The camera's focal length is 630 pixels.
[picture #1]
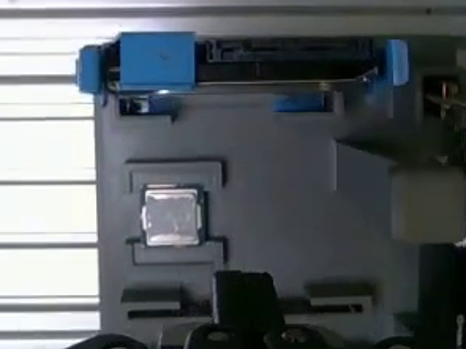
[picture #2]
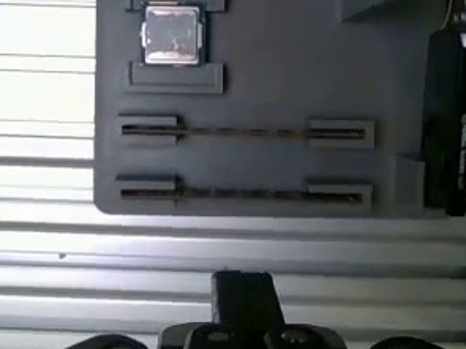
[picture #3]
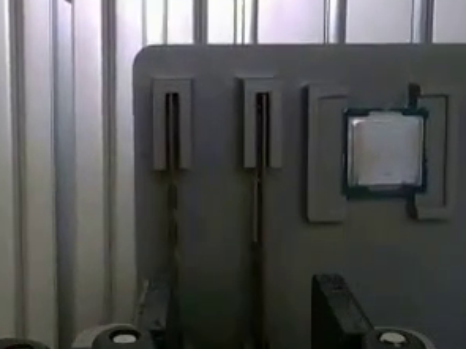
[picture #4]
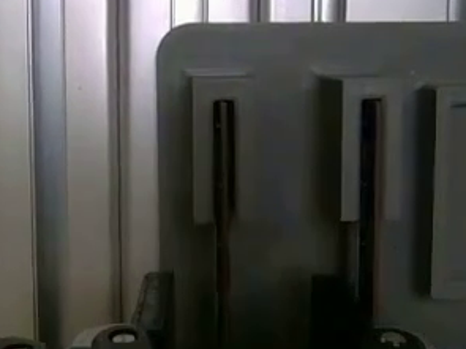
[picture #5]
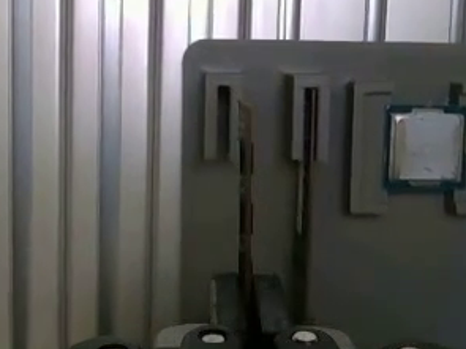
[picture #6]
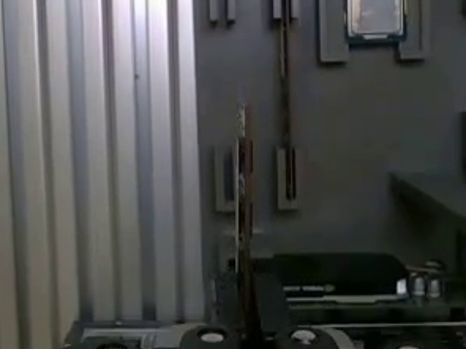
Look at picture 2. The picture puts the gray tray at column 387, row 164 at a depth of 0.372 m.
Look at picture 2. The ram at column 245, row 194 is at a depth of 0.367 m.
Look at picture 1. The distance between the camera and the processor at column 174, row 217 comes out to 0.362 m.
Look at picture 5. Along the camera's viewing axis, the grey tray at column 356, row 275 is 0.290 m out.
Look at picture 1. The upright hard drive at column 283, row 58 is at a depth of 0.221 m.
